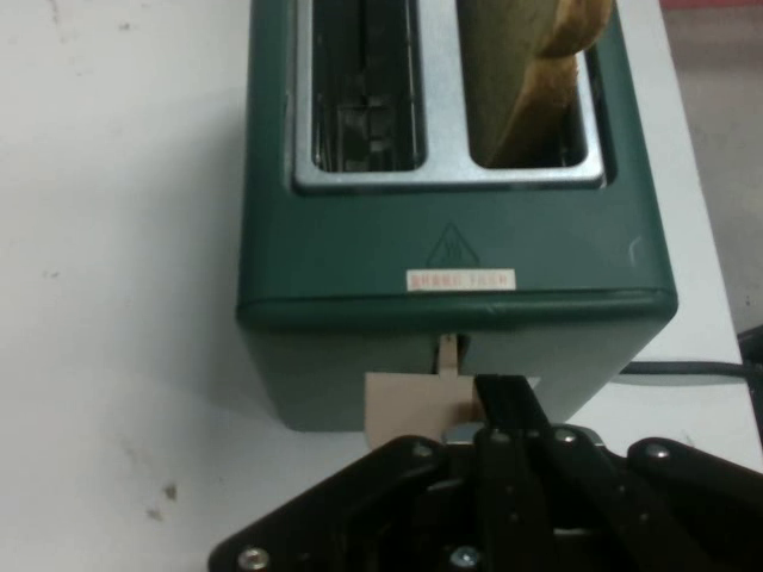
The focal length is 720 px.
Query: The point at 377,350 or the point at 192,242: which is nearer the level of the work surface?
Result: The point at 192,242.
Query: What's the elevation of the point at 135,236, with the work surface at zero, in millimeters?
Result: 0mm.
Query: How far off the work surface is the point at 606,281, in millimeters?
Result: 157mm.
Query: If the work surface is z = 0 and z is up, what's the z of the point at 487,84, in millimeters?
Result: 131mm.
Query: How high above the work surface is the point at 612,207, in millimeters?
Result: 158mm.
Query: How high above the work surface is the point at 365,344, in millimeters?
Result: 141mm.
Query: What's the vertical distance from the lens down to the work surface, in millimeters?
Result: 340mm.
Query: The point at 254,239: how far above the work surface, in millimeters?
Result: 156mm.
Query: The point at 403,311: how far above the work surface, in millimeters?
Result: 155mm.
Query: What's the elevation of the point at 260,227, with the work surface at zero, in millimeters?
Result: 157mm.
